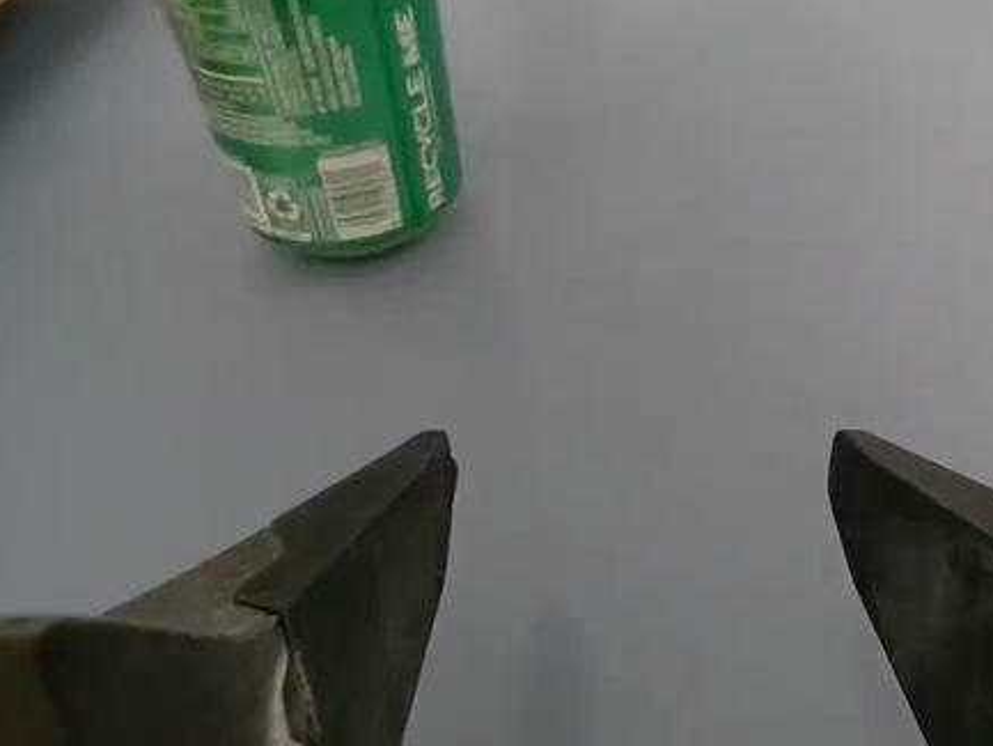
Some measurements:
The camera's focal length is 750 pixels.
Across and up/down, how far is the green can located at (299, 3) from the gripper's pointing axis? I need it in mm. The gripper should go 72 millimetres to the left and 70 millimetres up.
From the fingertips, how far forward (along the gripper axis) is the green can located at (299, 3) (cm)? 8.4 centimetres along the approach axis.
